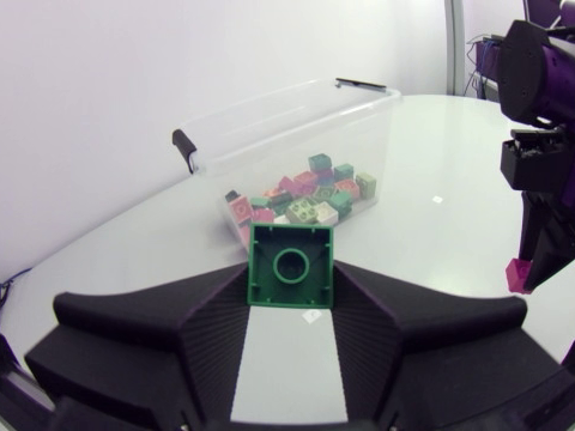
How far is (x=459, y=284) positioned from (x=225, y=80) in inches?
24.19

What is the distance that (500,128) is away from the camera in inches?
22.39

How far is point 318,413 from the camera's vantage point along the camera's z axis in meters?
0.20

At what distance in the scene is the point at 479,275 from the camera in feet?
0.90

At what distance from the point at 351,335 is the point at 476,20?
7.504ft

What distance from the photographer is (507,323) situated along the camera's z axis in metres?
0.04

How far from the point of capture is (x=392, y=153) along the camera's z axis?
54.3 cm

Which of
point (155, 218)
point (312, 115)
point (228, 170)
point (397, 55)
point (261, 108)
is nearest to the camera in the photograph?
point (228, 170)

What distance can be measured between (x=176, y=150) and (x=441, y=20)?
1414 mm

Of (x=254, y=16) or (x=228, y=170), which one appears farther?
(x=254, y=16)

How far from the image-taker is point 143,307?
0.05 m

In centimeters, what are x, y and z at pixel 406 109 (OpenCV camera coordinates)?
(37.4, -32.6, 74.4)

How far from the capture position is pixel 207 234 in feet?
1.44

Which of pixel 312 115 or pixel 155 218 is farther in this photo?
pixel 155 218

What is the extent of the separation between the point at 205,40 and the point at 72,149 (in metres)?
0.38

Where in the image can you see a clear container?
(265, 120)

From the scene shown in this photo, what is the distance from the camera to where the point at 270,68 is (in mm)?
624

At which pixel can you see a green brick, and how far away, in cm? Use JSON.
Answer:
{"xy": [291, 266], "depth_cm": 10.3}

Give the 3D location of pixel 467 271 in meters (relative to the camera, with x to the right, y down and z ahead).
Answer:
(0.228, 0.075, 0.287)
